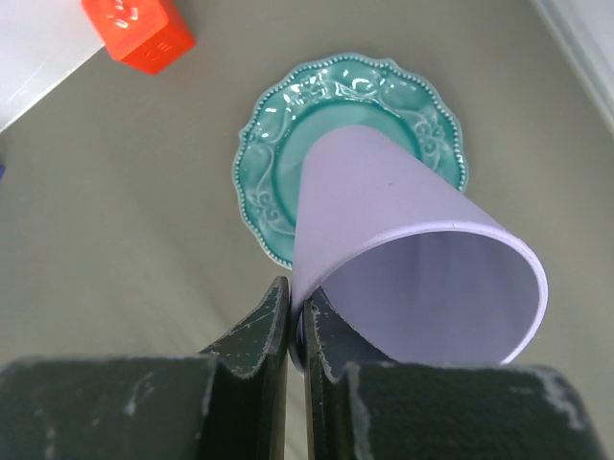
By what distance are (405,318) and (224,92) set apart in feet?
0.952

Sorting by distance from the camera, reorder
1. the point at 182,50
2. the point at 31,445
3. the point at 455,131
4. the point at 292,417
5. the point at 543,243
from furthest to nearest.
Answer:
the point at 292,417, the point at 182,50, the point at 543,243, the point at 455,131, the point at 31,445

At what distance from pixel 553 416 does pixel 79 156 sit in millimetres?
463

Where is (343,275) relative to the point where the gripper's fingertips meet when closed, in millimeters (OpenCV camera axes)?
(23, 1, 44)

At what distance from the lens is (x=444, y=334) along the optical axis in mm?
157

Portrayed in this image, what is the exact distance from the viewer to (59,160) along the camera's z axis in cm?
40.3

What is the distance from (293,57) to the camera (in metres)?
0.351

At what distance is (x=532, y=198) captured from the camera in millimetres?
333

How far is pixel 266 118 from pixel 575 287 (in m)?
0.319

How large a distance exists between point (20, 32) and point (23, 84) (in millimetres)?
69

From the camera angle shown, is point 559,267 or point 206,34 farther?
point 206,34

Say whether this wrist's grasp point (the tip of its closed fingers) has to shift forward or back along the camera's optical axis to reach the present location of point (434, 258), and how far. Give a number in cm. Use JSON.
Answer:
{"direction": "forward", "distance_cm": 3.3}

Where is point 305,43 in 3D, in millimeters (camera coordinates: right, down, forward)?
(-1, -176, 348)

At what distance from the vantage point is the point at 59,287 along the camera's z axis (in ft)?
1.384

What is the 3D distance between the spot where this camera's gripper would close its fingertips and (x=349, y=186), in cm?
4.4

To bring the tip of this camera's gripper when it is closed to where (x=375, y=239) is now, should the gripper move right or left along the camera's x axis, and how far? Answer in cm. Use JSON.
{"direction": "right", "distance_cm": 2.3}

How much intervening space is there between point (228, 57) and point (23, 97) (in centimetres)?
22.2

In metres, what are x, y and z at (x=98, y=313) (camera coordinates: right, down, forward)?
(-0.234, 0.090, 0.418)

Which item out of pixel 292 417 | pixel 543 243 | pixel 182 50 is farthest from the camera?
pixel 292 417

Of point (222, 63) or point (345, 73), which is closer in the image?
point (345, 73)

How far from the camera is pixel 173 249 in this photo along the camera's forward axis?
394 millimetres

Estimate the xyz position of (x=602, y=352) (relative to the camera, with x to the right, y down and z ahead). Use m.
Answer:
(0.269, 0.109, 0.339)

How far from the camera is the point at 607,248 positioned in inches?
12.92

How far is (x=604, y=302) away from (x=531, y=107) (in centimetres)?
18.6

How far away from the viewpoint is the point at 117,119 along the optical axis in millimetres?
387

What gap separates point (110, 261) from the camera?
40.7cm

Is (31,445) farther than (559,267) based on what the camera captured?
No
